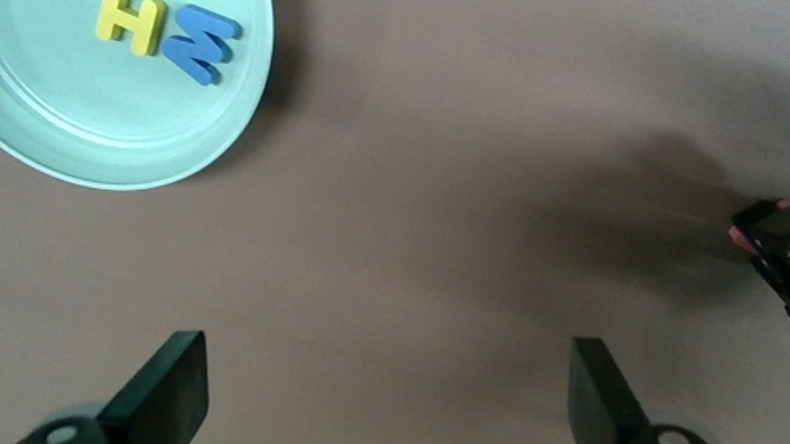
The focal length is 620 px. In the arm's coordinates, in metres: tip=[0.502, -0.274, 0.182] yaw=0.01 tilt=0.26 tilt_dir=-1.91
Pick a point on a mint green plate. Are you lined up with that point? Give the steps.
Mint green plate: at (99, 115)
Spot straight below the gripper: (438, 136)
Error right in the picture ≈ -0.194 m
Error up in the picture ≈ 0.014 m
Picture right, in the arm's axes = (cos(yaw), sin(yaw)) = (cos(0.01), sin(0.01)) = (1.000, 0.010)
Picture up, in the arm's axes = (-sin(yaw), cos(yaw)) = (-0.010, 1.000)
Move = error right · picture right + error up · picture up = -0.194 · (1.000, 0.010) + 0.014 · (-0.010, 1.000) = (-0.194, 0.012) m
Goal = tip + move = (0.502, -0.274) + (-0.194, 0.012) = (0.308, -0.262) m
Length of the move = √((-0.194)² + 0.012²) = 0.194 m
Lined up (within 0.02 m)? 0.194 ≥ 0.02, so no
